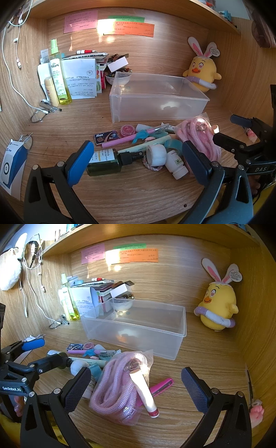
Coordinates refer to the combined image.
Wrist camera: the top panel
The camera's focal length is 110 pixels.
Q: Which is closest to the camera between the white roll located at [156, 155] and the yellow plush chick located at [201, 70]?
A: the white roll
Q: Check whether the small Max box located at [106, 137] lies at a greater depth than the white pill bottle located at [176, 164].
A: yes
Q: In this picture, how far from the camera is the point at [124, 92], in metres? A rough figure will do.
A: 0.37 m
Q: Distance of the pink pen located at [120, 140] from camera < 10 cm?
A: no
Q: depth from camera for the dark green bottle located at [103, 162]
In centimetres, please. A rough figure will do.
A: 13 cm
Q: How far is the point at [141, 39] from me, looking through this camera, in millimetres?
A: 371 mm
